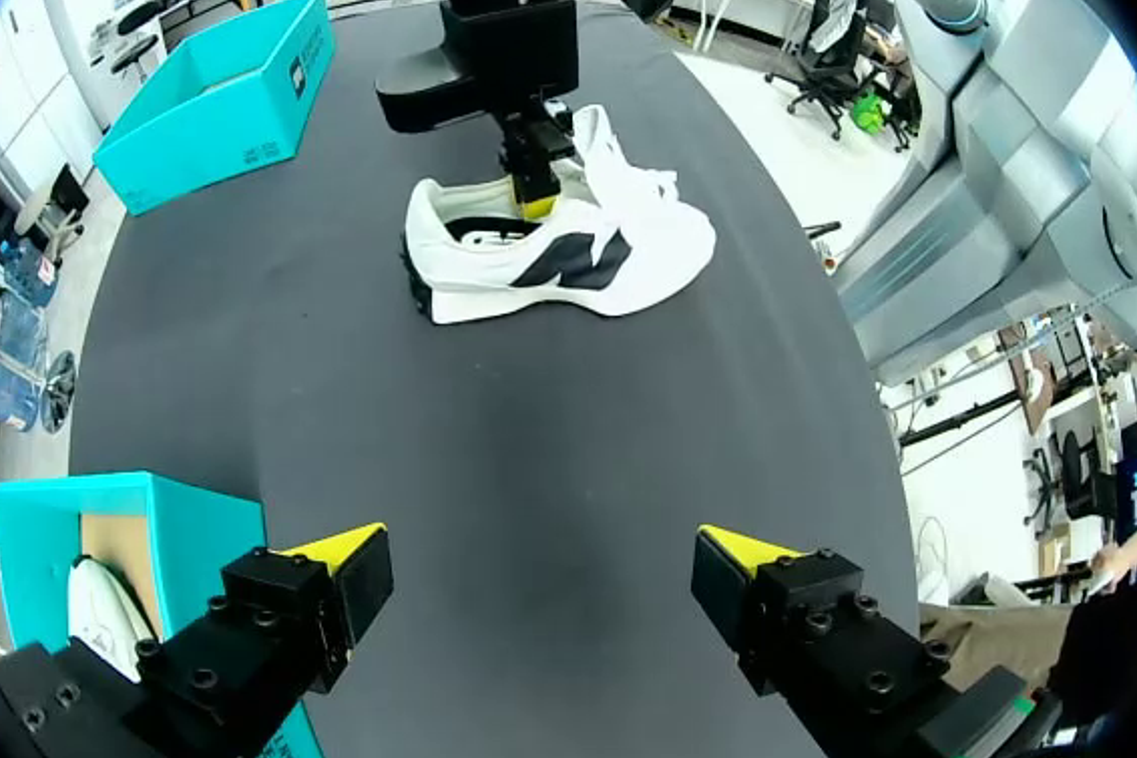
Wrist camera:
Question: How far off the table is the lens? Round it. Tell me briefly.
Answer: It's 13 in up.

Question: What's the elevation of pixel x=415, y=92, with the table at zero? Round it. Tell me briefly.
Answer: Its height is 8 in.

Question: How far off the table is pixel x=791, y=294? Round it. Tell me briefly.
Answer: It's 0 in up.

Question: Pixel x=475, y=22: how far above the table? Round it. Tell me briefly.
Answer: It's 10 in up.

